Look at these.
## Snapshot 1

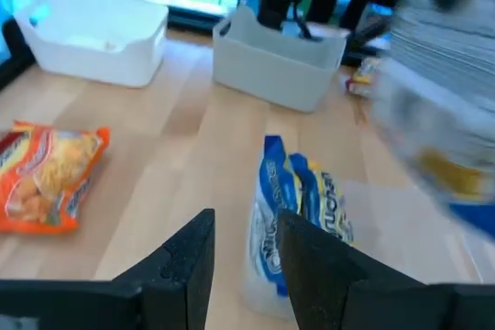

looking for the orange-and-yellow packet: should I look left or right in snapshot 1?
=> left
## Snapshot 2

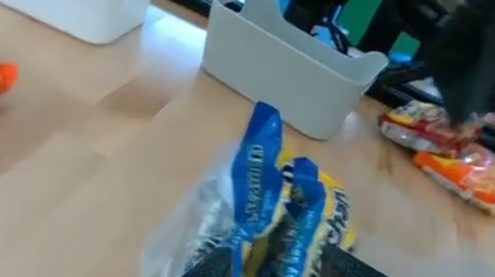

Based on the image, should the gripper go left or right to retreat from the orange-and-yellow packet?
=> left
